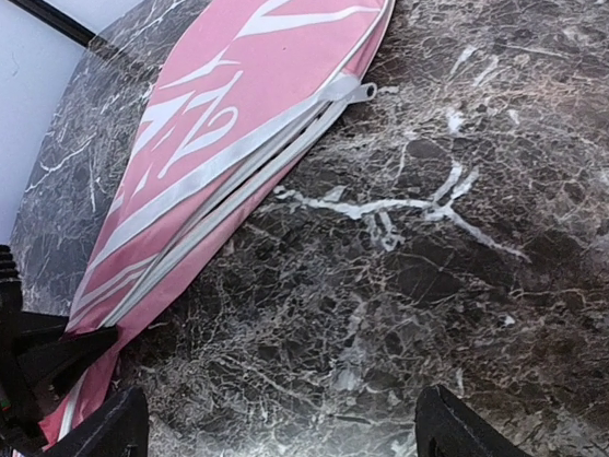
What is the depth value of the spot at (174, 121)?
Options: 11.0 in | 46.4 in | 95.2 in | 22.6 in
-> 11.0 in
Give the 3D distance separating the spot at (463, 320) and the spot at (554, 388).
Options: 2.0 in | 3.9 in
-> 2.0 in
Along the viewing direction, how far away is the spot at (463, 320)?
Options: 5.8 in | 21.0 in | 3.0 in | 11.0 in
-> 5.8 in
Distance from camera to the spot at (557, 210): does it exceed 7 in?
Options: No | Yes
-> No
How far back from the spot at (554, 388) is the spot at (123, 79) along the optical axis?
Options: 12.2 in | 108.6 in | 52.4 in | 25.3 in
-> 12.2 in
I'd like the distance from the camera to the spot at (560, 356).
Options: 2.4 in | 1.2 in | 4.7 in
-> 4.7 in
Looking at this photo, what's the depth of the spot at (551, 81)?
Options: 5.9 in | 3.3 in
-> 5.9 in
distance the spot at (551, 81) and the spot at (557, 210)
Options: 6.3 in | 4.1 in | 2.7 in
-> 2.7 in
